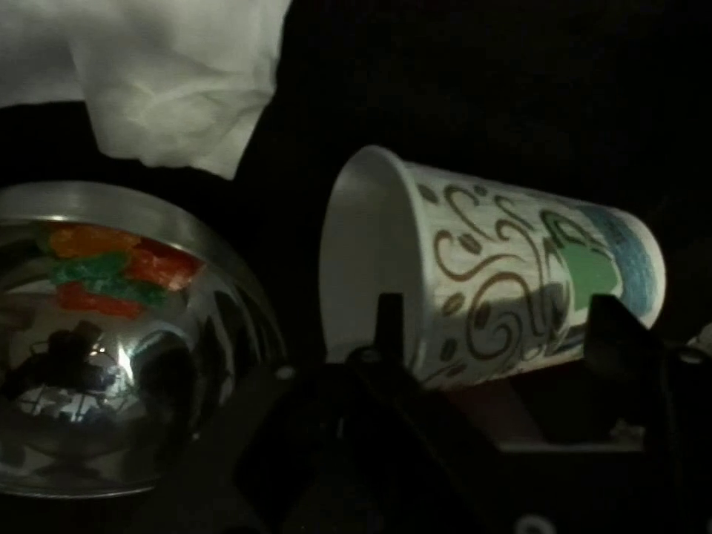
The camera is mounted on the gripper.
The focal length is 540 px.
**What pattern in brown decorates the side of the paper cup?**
Curling swirls and small bean-like shapes

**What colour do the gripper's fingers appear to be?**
Black

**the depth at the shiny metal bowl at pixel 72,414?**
7.6 inches

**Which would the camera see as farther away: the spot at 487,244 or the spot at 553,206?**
the spot at 553,206

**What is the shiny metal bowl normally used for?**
It is normally used for holding or serving food.

